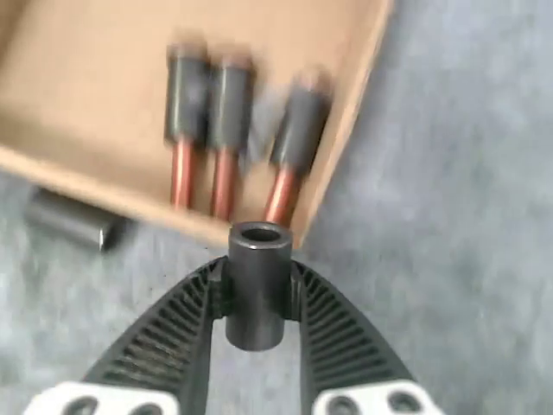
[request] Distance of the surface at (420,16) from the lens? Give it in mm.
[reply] That's 207 millimeters.
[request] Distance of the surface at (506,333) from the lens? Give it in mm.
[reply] That's 168 millimeters.
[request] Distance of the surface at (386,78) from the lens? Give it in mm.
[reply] That's 197 millimeters.
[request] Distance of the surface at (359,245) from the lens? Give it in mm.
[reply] That's 174 millimeters.
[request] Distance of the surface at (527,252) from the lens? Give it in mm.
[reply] That's 178 millimeters.
